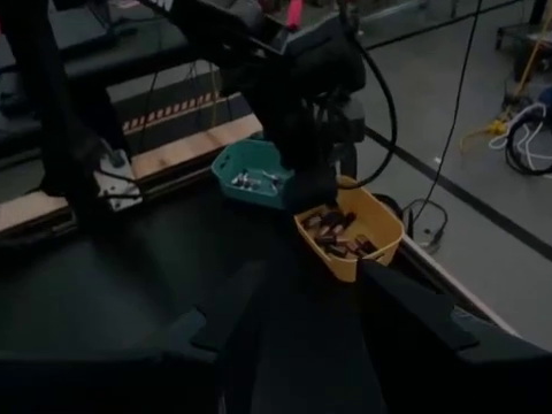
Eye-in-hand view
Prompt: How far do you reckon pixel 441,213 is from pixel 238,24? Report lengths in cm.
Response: They're about 160.0 cm apart.

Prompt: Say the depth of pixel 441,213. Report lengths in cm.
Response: I'd estimate 172.4 cm.

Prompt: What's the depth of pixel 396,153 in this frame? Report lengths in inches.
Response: About 82.5 in from the camera.

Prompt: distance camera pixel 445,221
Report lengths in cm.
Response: The camera is 168.2 cm from pixel 445,221.

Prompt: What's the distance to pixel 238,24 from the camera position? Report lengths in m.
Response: 0.351 m or so.

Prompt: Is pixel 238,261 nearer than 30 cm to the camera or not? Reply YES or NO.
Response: NO

